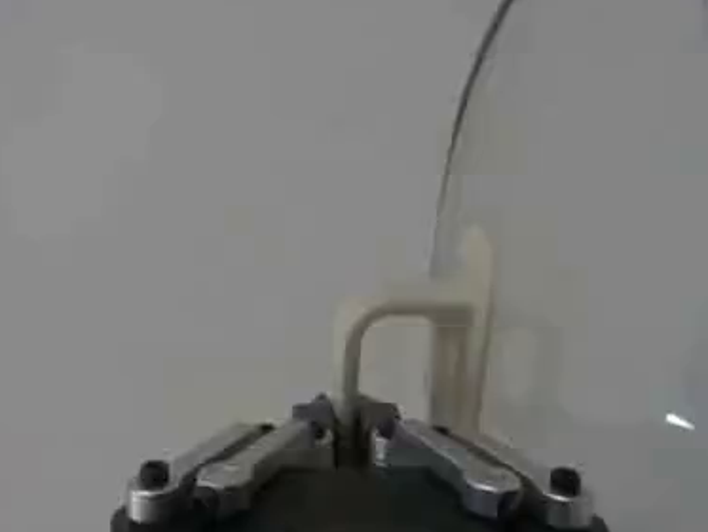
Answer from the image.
Let me know the depth of point [393, 42].
0.487 metres
Compare point [111, 394] with point [295, 86]: which one is closer to the camera?
Point [295, 86]
how far between point [111, 394] and point [295, 86]
0.334 metres
